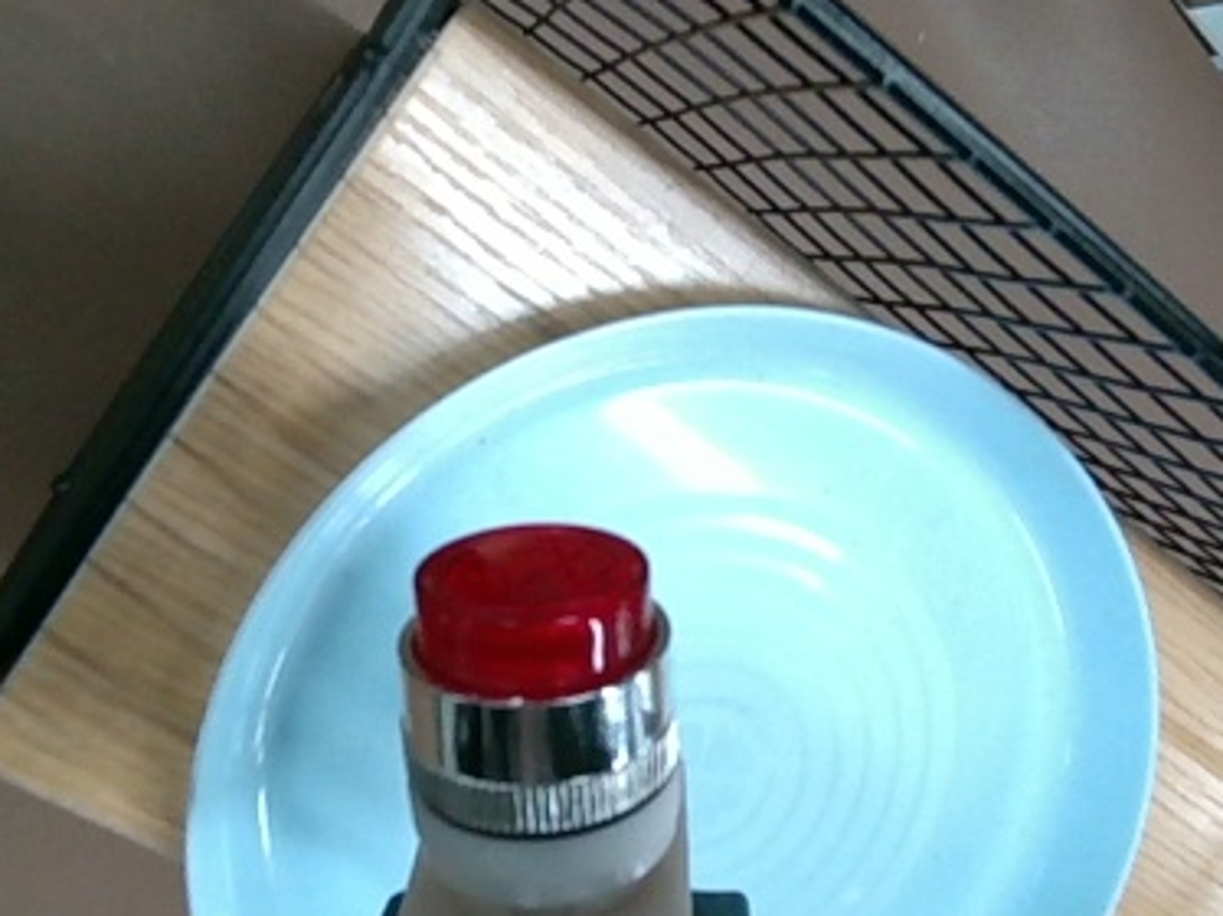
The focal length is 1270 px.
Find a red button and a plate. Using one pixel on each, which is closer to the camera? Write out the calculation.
Red button: pixel (534, 675), depth: about 11.6 cm
Plate: pixel (933, 639), depth: about 25.6 cm
Comparison: 11.6 < 25.6
Answer: red button
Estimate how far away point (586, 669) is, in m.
0.118
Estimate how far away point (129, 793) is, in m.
0.219
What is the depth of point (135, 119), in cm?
34.0
